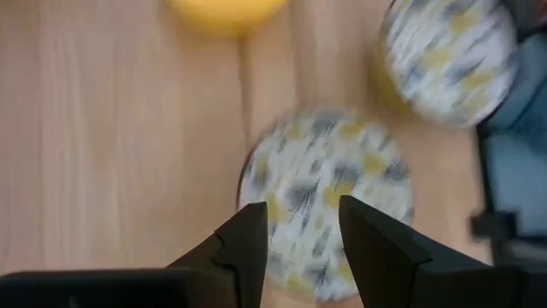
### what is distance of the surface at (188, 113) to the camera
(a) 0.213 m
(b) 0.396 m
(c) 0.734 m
a

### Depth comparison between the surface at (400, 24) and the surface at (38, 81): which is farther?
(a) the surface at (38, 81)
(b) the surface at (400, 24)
b

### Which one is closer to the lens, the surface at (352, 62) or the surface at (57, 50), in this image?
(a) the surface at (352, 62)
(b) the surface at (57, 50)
b

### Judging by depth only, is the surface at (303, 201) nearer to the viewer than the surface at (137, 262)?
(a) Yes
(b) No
b

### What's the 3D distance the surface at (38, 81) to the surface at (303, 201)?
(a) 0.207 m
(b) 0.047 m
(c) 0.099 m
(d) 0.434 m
a

